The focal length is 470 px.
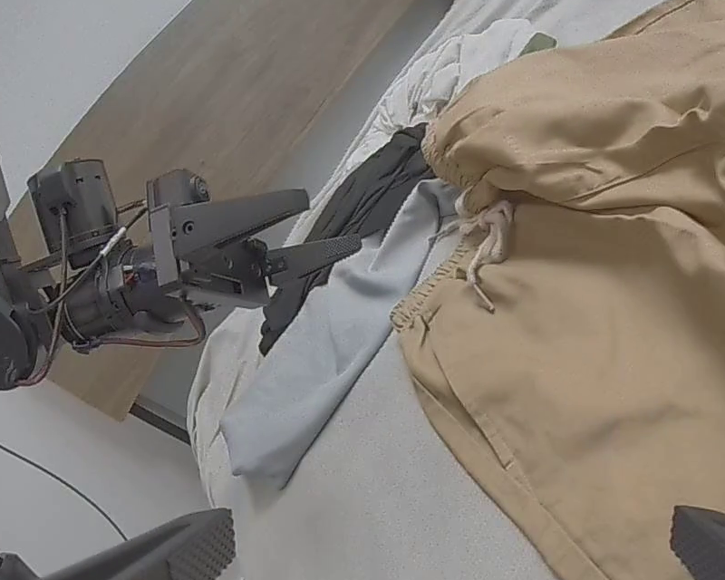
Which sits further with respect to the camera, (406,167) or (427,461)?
(406,167)

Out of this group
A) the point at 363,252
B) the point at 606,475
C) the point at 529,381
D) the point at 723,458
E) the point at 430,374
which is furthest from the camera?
the point at 363,252

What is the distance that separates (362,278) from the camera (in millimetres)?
453

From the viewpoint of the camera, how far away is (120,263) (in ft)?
0.94

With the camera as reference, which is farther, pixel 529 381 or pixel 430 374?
pixel 430 374

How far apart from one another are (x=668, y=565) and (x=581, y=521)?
0.141ft

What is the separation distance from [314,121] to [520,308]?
2.836 feet

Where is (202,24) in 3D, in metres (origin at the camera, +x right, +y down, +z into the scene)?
(-0.368, -0.574, 0.942)

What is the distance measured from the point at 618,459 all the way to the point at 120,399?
2.964ft

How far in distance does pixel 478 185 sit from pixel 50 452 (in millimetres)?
1047

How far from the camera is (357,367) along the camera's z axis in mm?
407

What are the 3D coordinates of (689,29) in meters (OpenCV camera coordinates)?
(0.234, -0.196, 0.263)

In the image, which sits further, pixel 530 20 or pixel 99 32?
pixel 99 32

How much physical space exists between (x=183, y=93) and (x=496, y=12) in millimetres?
641

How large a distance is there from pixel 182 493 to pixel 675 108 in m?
1.14

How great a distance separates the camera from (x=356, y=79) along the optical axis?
42.96 inches

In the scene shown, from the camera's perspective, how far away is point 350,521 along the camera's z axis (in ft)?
0.98

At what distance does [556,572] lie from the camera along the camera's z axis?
6.38 inches

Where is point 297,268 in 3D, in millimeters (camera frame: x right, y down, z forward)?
(-47, -15, 340)

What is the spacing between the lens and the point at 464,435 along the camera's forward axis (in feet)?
0.82

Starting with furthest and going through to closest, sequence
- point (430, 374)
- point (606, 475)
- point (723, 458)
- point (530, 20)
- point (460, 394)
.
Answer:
point (530, 20) > point (430, 374) > point (460, 394) > point (606, 475) > point (723, 458)

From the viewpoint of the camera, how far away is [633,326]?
199 millimetres

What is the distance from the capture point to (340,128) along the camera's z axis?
1074mm
